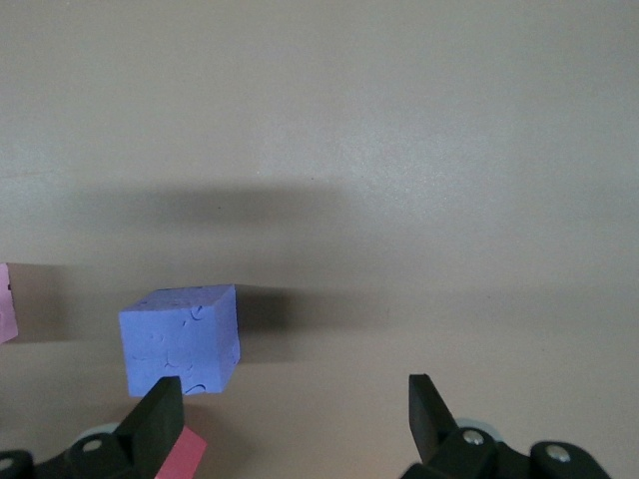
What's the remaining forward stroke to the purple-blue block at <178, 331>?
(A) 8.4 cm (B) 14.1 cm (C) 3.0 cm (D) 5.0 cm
A
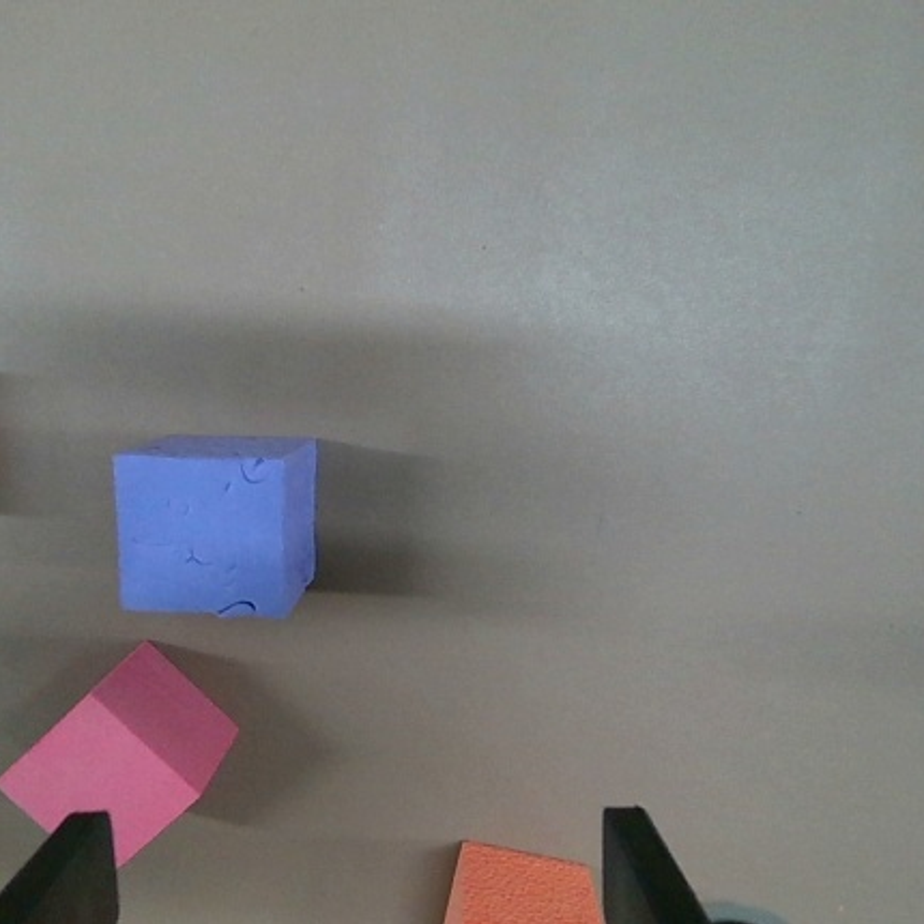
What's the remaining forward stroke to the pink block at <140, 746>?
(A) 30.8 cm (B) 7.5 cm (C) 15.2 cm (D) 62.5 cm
C
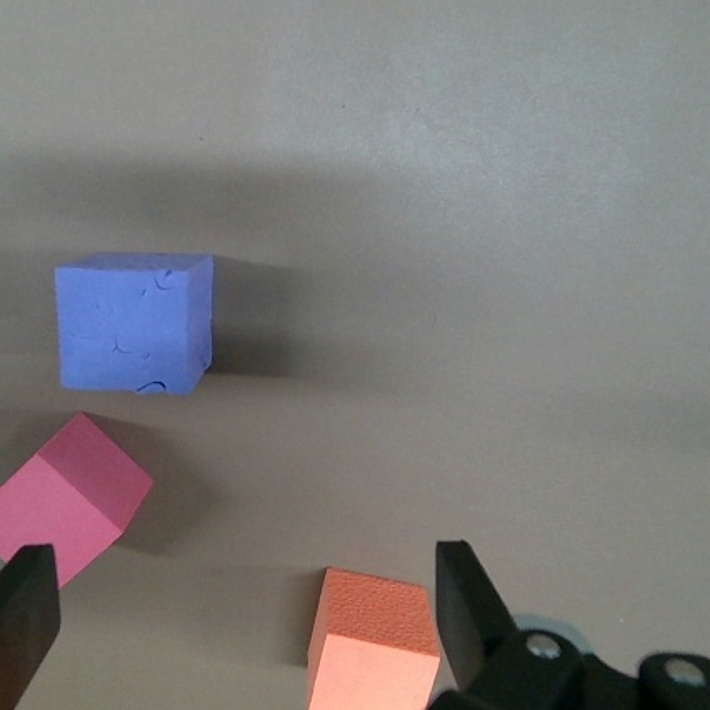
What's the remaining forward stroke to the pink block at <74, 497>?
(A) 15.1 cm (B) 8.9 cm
A
